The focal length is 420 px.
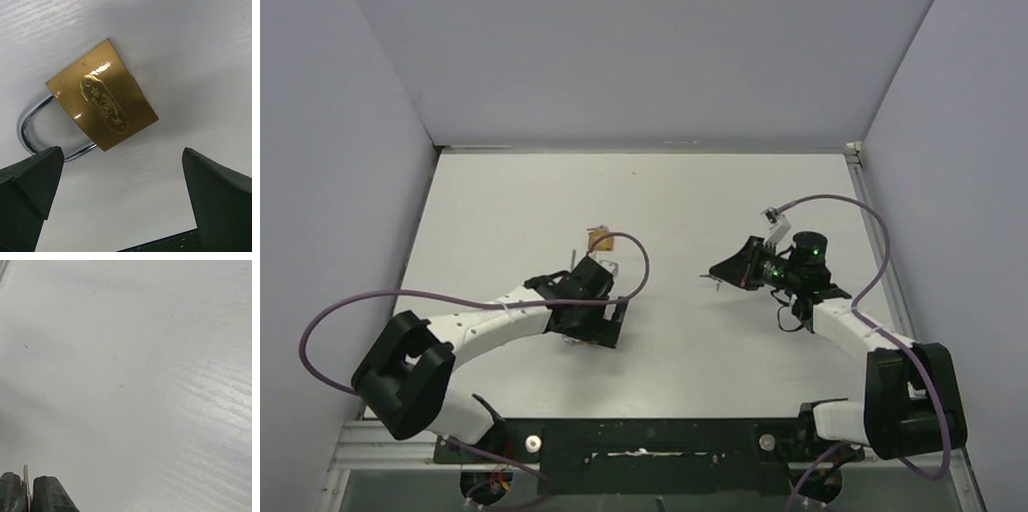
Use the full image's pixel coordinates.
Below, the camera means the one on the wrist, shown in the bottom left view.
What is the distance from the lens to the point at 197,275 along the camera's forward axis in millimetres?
278

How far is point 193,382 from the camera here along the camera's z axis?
260 mm

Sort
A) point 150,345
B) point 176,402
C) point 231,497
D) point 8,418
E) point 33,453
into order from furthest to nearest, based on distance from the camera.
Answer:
point 8,418, point 33,453, point 150,345, point 176,402, point 231,497

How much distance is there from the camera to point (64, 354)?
1.061 feet

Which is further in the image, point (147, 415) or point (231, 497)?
point (147, 415)

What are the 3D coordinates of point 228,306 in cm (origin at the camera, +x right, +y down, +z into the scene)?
(5.6, -4.4, 26.1)

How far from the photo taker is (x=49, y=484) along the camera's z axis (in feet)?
0.398

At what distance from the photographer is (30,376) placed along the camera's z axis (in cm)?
33.8

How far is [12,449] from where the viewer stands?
0.328 metres

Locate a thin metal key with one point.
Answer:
[27, 478]

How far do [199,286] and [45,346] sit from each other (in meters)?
0.126

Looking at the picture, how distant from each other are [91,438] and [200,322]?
100mm

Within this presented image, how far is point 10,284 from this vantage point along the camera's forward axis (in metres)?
0.384

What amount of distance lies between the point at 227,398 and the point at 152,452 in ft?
0.174

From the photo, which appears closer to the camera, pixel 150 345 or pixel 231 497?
pixel 231 497

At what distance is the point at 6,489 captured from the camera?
0.113 m

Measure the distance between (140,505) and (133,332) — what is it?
11.3 cm

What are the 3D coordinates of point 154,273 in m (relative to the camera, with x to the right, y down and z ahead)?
(0.017, -0.073, 0.296)
